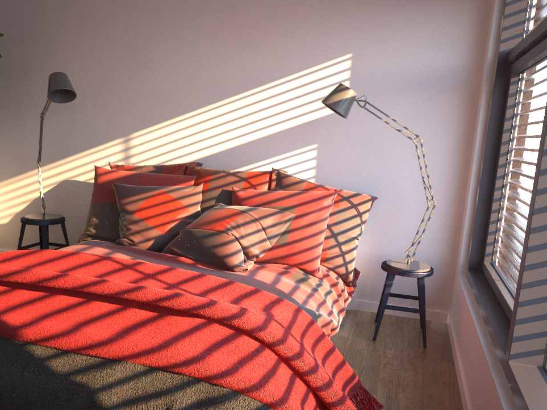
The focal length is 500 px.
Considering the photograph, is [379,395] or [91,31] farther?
[91,31]

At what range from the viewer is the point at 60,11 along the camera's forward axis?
4166 millimetres

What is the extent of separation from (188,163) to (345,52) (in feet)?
4.61

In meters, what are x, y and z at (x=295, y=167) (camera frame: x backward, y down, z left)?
(-3.81, -0.28, -0.17)

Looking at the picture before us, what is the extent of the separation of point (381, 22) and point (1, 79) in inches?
126

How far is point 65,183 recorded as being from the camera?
4356mm

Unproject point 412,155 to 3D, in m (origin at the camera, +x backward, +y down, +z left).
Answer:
(-3.58, -0.35, -0.98)

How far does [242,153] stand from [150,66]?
1005 mm

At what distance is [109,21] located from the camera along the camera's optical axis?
4.06 metres

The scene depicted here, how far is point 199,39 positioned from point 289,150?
1089mm

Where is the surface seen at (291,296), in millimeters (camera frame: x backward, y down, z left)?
(-2583, 472, -94)

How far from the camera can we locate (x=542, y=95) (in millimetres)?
2427

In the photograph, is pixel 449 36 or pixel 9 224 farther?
pixel 9 224

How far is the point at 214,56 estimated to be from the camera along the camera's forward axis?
387 centimetres

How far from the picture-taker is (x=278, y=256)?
303 cm

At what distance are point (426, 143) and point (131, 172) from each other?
6.89 ft

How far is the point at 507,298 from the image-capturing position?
248cm

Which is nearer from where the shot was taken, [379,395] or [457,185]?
[379,395]

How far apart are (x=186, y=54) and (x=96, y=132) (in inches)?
39.7

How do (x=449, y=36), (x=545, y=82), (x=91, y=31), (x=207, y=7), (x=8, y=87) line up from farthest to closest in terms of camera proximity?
(x=8, y=87) → (x=91, y=31) → (x=207, y=7) → (x=449, y=36) → (x=545, y=82)

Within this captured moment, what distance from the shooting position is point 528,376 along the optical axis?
1.81 m

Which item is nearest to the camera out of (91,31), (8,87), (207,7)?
(207,7)

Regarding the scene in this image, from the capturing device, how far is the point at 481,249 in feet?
10.8
